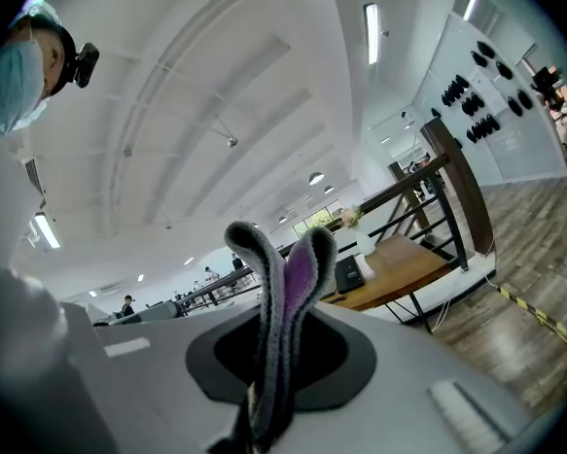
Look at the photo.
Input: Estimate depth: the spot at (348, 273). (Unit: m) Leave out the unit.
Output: 0.82
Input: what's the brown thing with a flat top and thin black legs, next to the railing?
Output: a wooden table
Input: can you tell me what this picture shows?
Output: a tilted wide-angle view of a big white room with fuzzy grey and purple gripper fingers in front, a wooden table by a railing, and a person in a face mask at the top left.
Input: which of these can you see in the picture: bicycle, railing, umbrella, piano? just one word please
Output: railing
